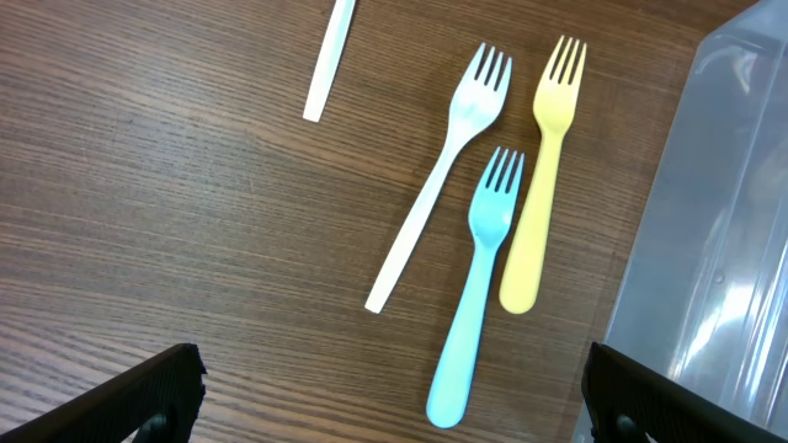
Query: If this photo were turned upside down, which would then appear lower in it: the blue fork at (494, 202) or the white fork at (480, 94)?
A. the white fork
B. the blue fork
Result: A
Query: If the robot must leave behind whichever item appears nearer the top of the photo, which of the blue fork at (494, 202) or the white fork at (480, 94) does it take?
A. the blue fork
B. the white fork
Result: A
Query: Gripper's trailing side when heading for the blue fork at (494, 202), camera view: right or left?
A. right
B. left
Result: B
